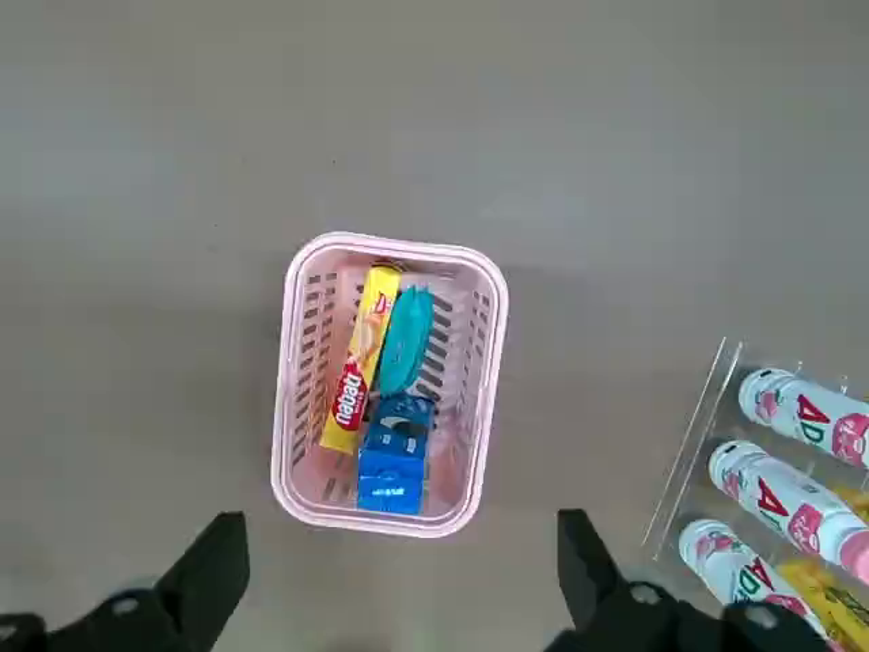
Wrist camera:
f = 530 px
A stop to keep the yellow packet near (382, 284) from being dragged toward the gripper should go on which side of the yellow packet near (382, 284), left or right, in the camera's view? right
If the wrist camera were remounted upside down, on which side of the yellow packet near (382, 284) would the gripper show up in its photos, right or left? left
